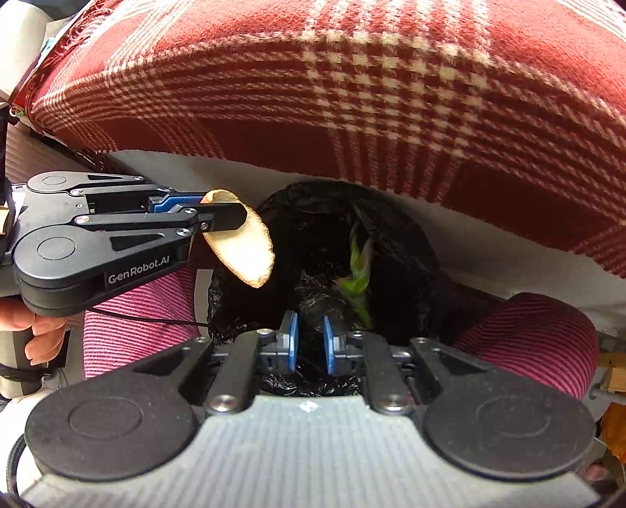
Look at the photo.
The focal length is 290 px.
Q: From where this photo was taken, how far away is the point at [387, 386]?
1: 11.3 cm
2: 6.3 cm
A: 2
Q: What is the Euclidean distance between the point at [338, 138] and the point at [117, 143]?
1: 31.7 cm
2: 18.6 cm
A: 1
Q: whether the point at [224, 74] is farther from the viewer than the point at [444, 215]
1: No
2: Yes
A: 1
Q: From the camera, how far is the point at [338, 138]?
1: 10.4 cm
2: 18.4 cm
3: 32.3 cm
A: 2
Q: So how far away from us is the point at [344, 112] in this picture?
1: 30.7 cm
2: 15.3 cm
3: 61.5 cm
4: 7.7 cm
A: 2
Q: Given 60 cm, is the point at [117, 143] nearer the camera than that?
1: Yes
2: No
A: 1
